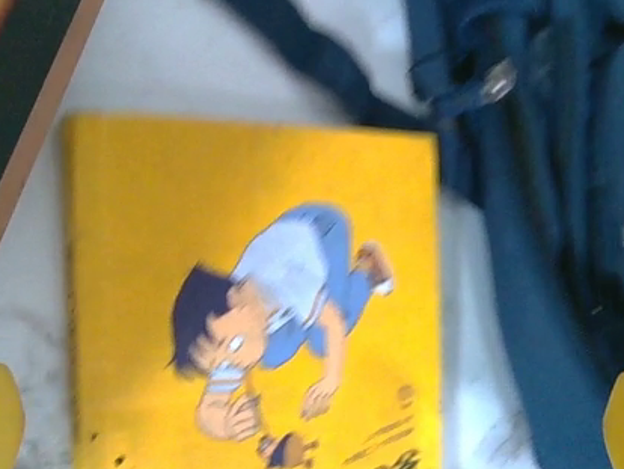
Question: What sideways direction in this view does the bag at pixel [582, 9] need to be moved for it to be in line with the gripper?
(A) left (B) right
Answer: A

Question: On the screen, to get to the bag at pixel [582, 9], which vertical direction does the cover at pixel [256, 284] need to take?
(A) down (B) up
Answer: B

Question: Sideways direction to move the gripper away from the cover at pixel [256, 284]?
(A) left (B) right
Answer: B

